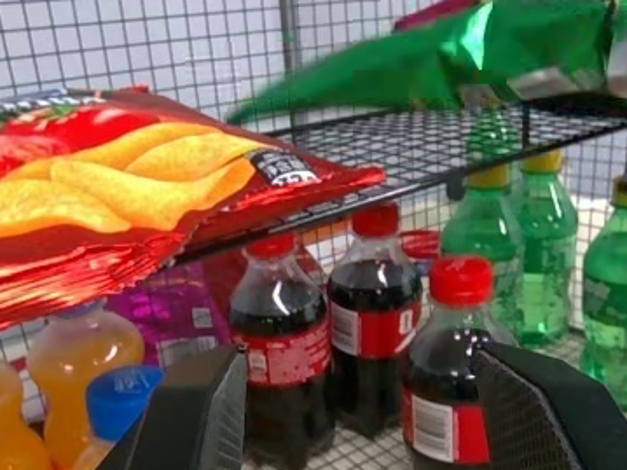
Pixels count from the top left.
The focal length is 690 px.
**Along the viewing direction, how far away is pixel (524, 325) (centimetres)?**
51.2 cm.

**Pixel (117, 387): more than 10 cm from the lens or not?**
Yes.

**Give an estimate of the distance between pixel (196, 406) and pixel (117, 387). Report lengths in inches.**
6.4 in.

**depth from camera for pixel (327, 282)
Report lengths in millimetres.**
428 mm.

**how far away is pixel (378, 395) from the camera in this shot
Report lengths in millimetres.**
430 mm.

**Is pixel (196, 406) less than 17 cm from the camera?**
Yes.

